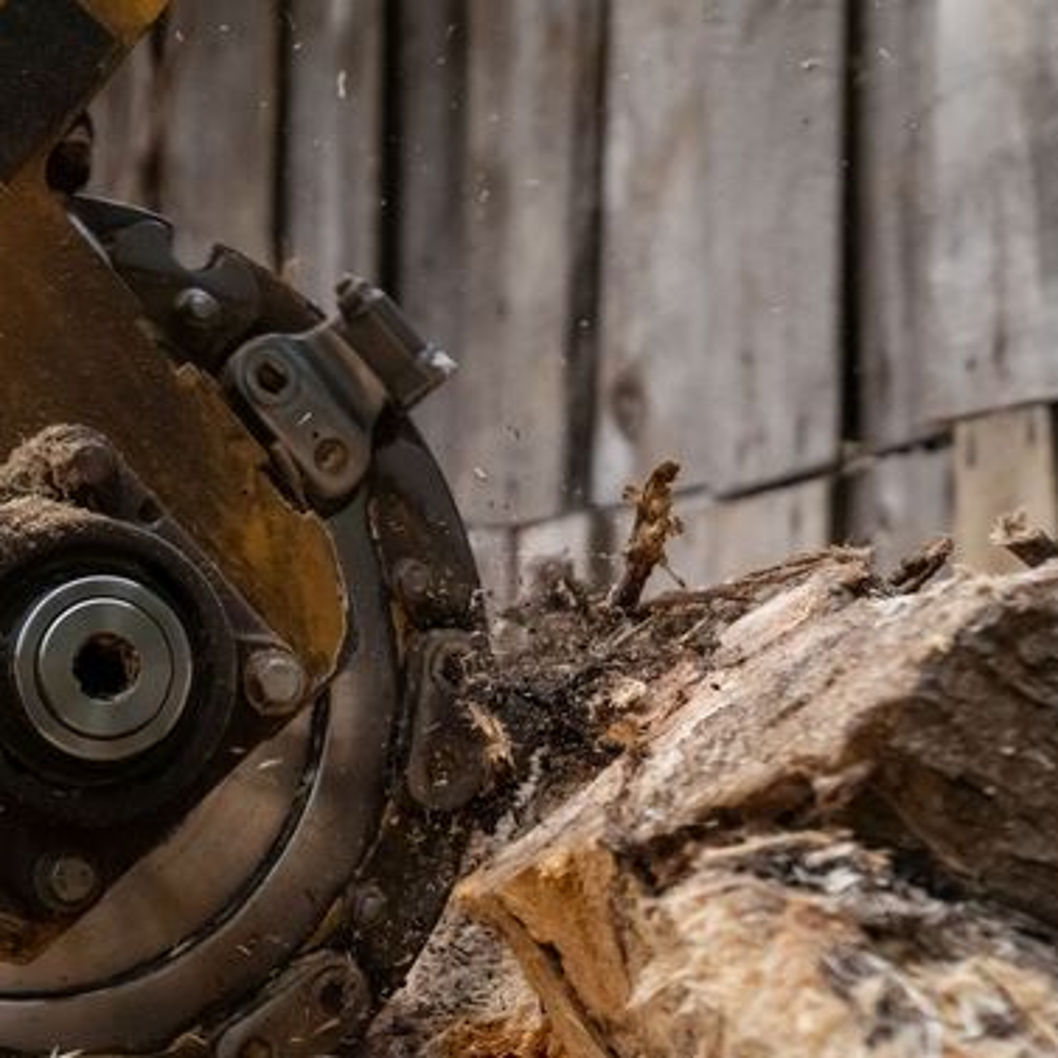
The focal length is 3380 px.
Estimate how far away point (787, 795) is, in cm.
140.1
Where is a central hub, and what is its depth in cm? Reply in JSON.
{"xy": [102, 666], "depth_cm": 153.4}
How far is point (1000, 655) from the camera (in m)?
1.370
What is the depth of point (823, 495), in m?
2.119
